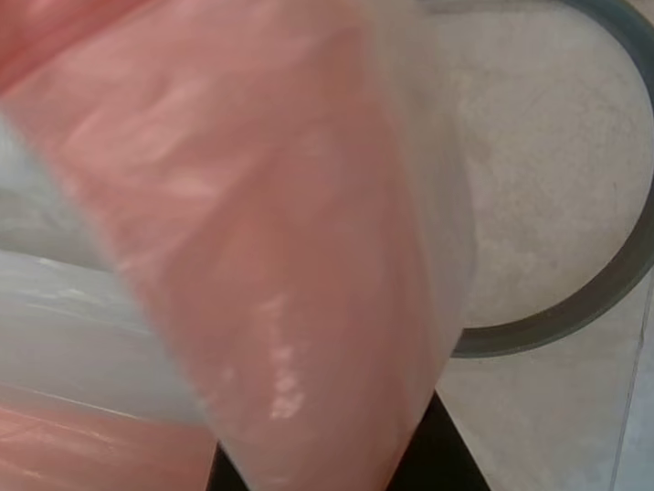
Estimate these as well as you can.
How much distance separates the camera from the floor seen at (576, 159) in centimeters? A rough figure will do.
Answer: 37 cm.
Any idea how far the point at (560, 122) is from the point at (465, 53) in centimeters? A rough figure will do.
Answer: 7 cm.
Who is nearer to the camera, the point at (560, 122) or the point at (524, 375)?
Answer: The point at (560, 122).
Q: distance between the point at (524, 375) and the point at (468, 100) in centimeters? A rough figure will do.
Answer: 20 cm.
